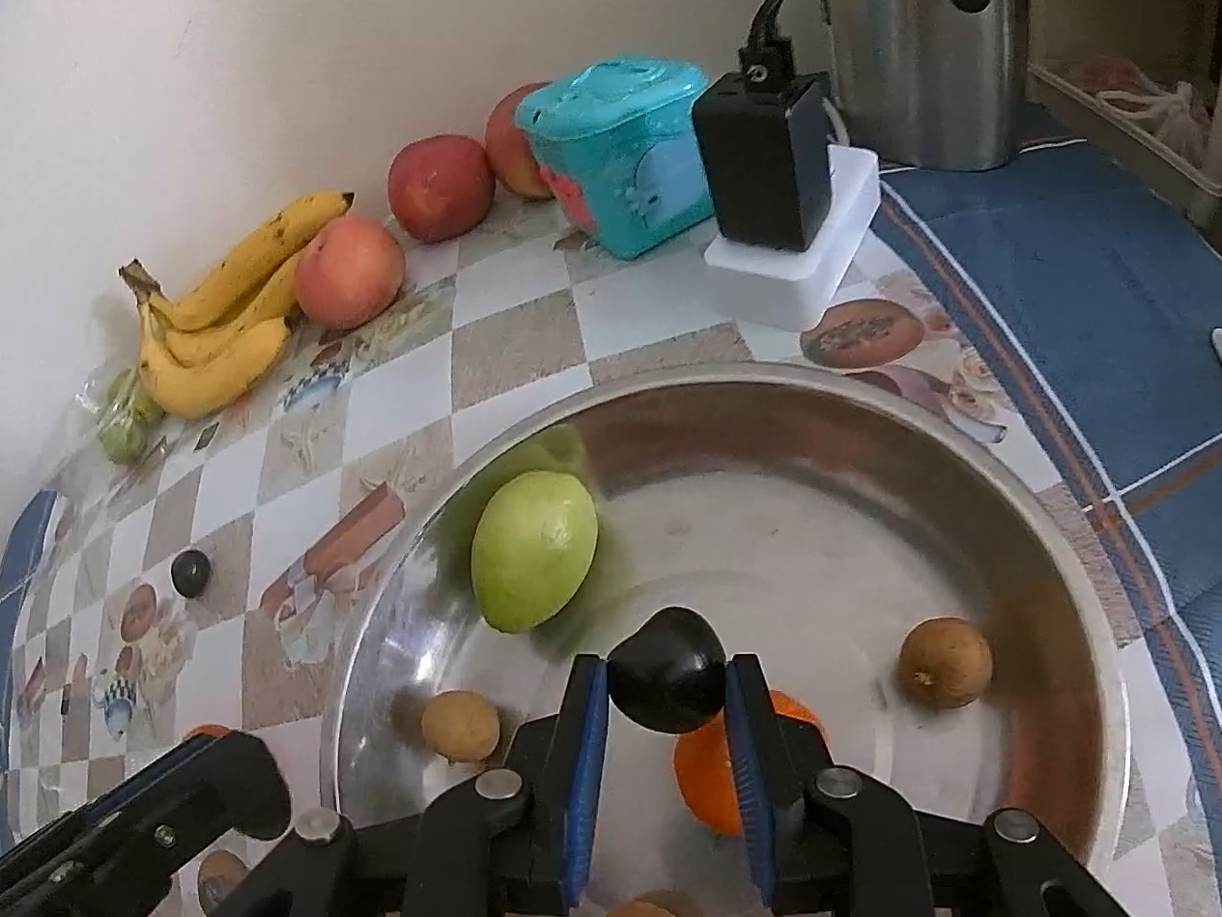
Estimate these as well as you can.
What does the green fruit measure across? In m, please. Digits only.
0.038
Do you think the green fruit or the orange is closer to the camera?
orange
